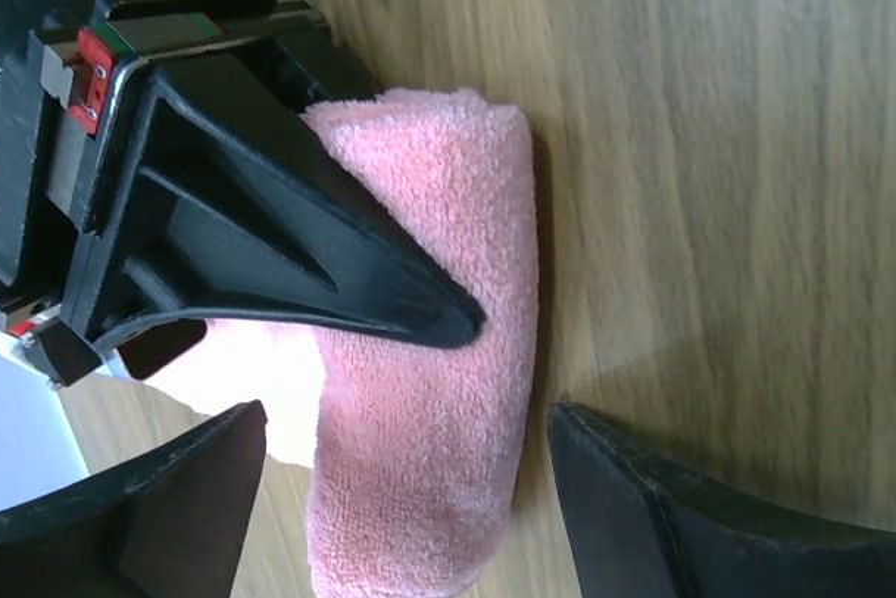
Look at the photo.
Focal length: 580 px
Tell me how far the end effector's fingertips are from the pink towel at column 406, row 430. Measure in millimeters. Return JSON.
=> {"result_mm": 8}
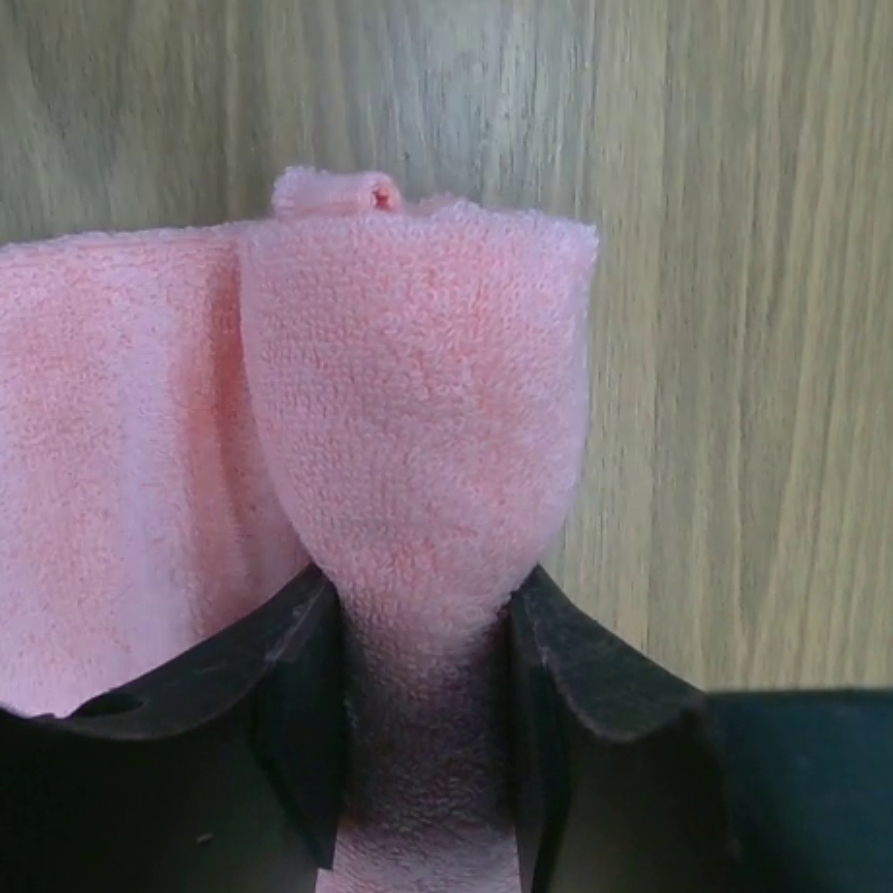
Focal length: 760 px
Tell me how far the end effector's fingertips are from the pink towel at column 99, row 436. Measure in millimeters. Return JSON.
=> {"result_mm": 64}
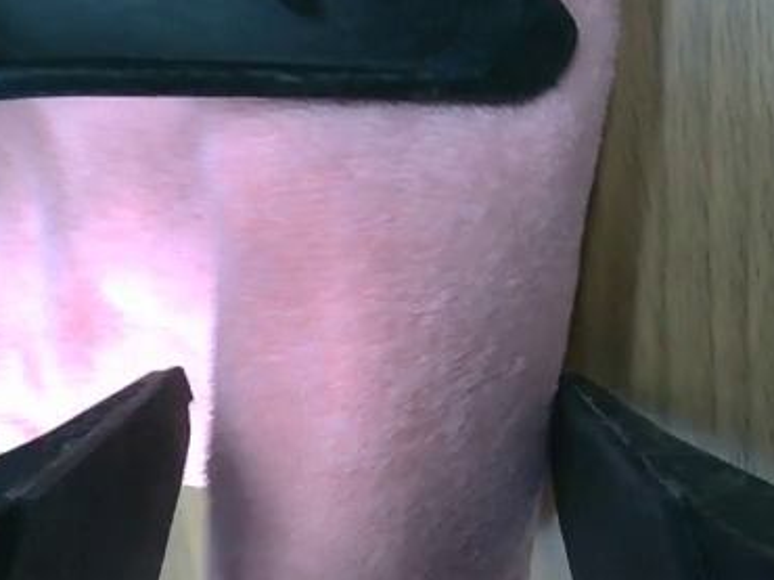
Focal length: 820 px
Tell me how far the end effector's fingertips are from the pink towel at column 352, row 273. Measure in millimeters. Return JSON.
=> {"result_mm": 39}
